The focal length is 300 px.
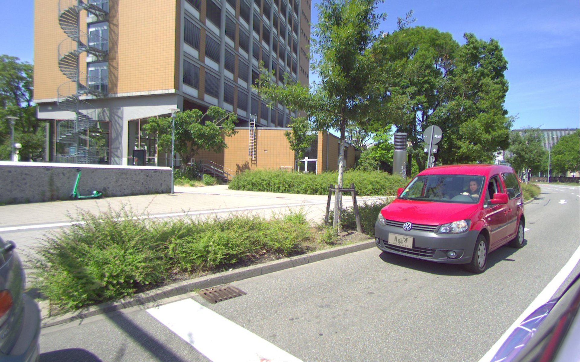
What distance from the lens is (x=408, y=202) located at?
559cm

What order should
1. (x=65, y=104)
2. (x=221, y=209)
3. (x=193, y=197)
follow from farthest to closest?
(x=65, y=104)
(x=193, y=197)
(x=221, y=209)

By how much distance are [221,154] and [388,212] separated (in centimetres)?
2469

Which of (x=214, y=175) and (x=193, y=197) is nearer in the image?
(x=193, y=197)

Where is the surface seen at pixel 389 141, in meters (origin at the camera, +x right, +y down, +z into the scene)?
(9.07, -3.05, 26.30)

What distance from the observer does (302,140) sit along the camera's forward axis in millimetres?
21010

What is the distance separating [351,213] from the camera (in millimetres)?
8527

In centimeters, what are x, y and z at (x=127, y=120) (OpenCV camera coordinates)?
(-1456, -502, 2744)

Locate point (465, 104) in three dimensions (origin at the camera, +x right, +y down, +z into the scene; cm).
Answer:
(1828, -717, 3063)

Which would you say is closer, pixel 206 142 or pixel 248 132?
pixel 206 142

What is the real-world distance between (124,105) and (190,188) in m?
13.7

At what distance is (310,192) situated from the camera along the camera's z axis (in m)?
18.6

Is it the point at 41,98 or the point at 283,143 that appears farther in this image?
the point at 41,98

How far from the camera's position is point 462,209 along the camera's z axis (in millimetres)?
4857

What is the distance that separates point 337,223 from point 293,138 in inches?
574

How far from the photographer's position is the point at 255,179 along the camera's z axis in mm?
20087

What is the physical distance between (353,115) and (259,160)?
2143 centimetres

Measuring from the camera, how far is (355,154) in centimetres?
4237

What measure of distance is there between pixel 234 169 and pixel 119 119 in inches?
453

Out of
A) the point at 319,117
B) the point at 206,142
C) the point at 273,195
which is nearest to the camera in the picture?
the point at 319,117

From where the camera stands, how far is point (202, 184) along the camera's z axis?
74.9 feet

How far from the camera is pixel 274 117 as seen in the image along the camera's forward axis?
47.9m

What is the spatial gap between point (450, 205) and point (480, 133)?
12.0m
